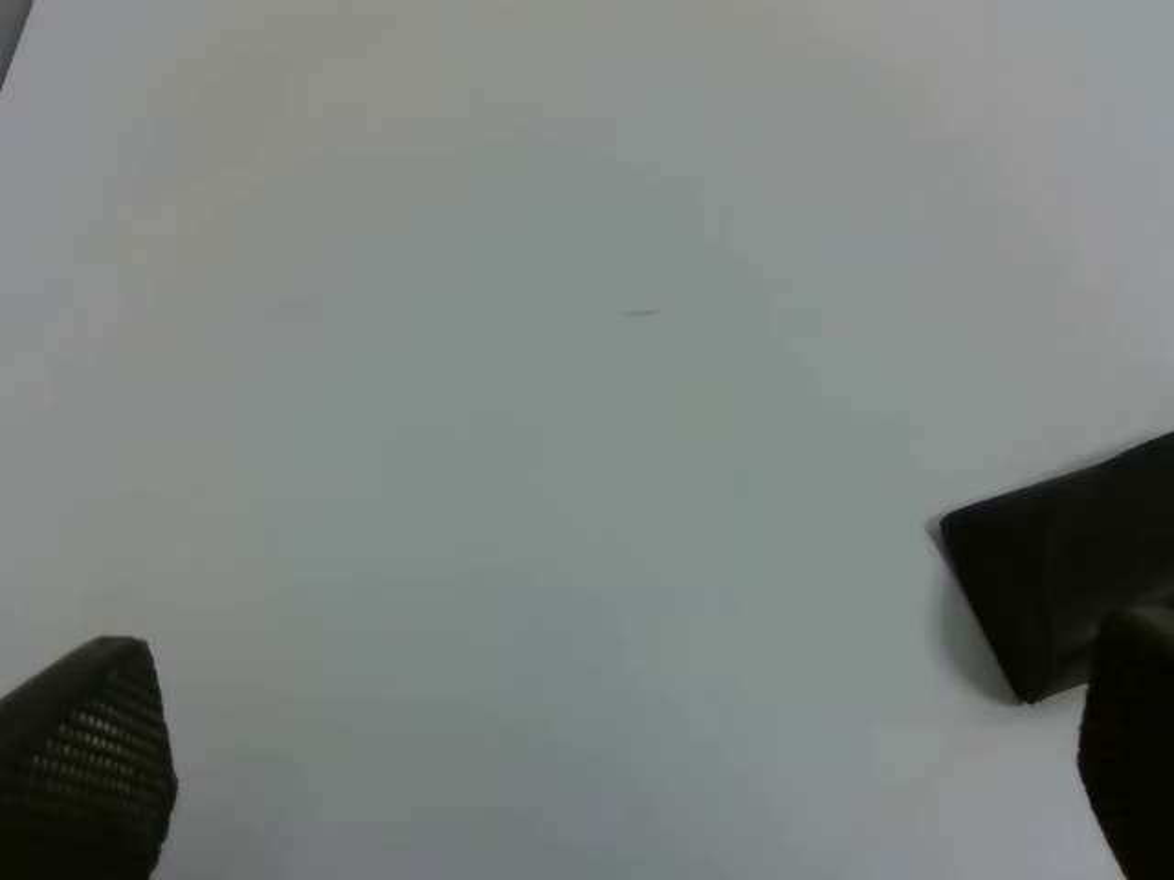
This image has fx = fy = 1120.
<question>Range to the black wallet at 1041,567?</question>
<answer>It's roughly 0.365 m from the lens.</answer>
